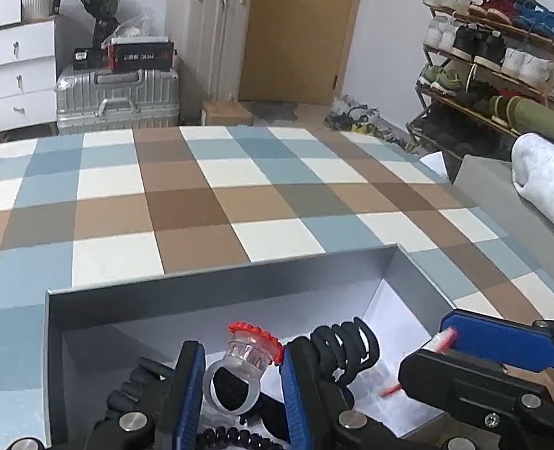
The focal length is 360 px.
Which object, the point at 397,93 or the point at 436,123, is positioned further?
the point at 397,93

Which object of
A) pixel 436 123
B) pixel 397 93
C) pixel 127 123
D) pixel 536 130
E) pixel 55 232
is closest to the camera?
pixel 55 232

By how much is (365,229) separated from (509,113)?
27.9 centimetres

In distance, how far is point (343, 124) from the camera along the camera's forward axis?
5.968 feet

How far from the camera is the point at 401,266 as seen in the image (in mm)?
197

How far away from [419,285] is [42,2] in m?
1.652

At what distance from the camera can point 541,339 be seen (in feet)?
0.377

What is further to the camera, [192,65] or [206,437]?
[192,65]

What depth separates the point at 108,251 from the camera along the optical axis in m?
0.243

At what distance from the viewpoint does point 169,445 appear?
64 millimetres

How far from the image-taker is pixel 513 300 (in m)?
0.289

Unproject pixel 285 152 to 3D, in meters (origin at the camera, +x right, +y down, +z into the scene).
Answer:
(0.012, -0.092, 0.453)

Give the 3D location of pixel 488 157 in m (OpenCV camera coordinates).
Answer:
(0.893, -0.303, 1.320)

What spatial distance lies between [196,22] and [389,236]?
4.554 feet

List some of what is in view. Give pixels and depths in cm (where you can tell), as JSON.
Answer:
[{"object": "open grey box", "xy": [219, 283], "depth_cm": 15.8}, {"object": "white dresser", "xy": [7, 57], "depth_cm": 105.8}, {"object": "black coiled hair tie", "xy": [345, 347]}, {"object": "shoe rack", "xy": [489, 57], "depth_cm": 112.7}]

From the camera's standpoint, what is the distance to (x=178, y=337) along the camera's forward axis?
16.5cm

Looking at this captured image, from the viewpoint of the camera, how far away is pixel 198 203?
12.52 inches

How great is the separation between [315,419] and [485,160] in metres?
0.517
